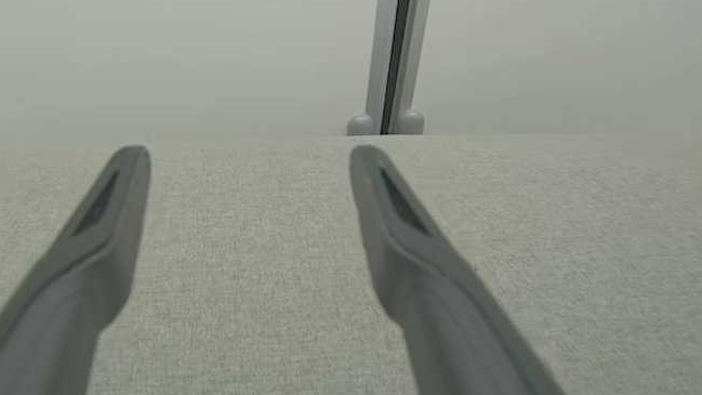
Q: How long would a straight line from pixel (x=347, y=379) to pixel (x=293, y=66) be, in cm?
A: Approximately 59.8cm.
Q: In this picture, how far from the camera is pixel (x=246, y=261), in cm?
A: Approximately 31.1cm.
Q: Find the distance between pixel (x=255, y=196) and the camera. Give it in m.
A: Approximately 0.376m.
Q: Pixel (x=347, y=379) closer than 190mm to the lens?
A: No.
